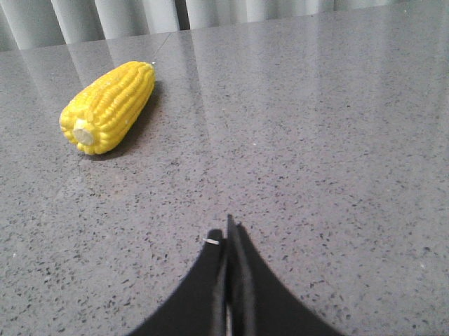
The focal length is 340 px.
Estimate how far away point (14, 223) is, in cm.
23.6
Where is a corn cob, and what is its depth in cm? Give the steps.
Pixel: (108, 106)
Edges: (92, 83), (132, 124)
Apparent span = √((132 − 92)² + (124 − 83)²) = 57 px
Physical span ≈ 5.1 cm
Distance = focal length × physical span ÷ apparent span = 340 × 5.1 ÷ 57 = 30.4 cm
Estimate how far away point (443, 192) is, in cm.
20.9
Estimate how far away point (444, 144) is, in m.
0.251
